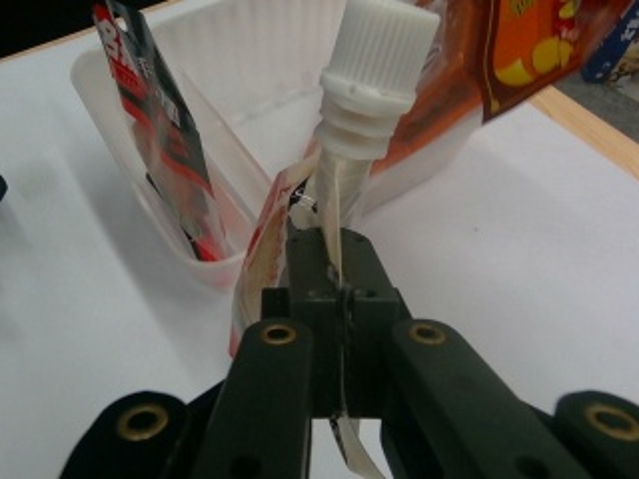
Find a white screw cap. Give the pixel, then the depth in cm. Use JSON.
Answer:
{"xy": [374, 50], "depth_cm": 9.2}

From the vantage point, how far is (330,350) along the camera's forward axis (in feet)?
0.269

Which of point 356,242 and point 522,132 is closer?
point 356,242

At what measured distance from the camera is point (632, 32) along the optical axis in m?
1.313

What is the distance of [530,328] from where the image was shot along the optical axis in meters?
0.270

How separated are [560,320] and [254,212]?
20.3 cm

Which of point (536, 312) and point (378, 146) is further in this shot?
point (536, 312)

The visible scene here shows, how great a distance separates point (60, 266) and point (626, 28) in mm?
1619

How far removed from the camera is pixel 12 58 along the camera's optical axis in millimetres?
363

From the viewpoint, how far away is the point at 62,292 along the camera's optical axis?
0.845 ft

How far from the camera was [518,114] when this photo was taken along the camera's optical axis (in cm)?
36.6

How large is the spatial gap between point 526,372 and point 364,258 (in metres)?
0.206

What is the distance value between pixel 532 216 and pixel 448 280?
0.084 meters

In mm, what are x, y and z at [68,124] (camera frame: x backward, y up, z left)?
(-328, 91, 199)

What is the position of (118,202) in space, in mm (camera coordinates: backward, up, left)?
(-294, 26, 141)

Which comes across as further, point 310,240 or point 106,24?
point 106,24

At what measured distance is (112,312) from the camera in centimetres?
25.4

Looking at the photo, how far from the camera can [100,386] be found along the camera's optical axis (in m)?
0.232
